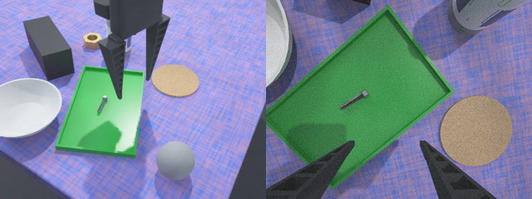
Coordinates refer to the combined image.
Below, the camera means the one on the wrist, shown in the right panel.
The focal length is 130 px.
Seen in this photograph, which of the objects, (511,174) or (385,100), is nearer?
(385,100)

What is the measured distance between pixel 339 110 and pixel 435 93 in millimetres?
126

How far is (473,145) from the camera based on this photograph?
0.571ft

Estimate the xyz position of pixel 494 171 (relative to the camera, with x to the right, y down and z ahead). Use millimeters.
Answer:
(138, 105, 184)

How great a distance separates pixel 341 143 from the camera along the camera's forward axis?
0.170 m

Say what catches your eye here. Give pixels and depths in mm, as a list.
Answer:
- tray [343, 78]: 160 mm
- coaster [475, 130]: 172 mm
- bolt [355, 99]: 157 mm

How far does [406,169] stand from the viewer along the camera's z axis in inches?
7.08

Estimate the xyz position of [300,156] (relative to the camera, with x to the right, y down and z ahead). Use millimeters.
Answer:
(-126, 74, 163)

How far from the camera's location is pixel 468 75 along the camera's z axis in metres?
0.167

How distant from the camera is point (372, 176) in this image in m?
0.180

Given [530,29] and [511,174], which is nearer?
[530,29]

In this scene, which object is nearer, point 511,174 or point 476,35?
point 476,35

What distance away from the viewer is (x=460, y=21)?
0.467 feet

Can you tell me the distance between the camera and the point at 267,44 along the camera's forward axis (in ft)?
0.499

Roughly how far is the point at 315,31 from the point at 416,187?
0.817 feet

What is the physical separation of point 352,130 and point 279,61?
0.399 ft

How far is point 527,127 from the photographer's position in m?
0.178

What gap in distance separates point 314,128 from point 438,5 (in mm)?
222
